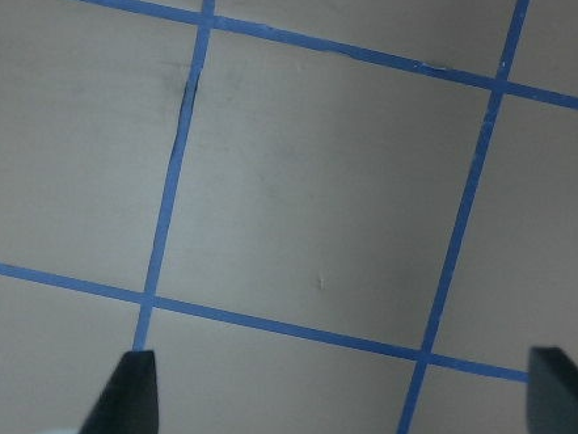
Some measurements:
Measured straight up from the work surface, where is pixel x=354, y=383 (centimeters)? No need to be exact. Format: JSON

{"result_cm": 0}

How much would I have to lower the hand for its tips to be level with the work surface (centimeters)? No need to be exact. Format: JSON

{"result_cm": 34}

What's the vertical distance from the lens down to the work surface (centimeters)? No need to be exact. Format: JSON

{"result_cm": 49}

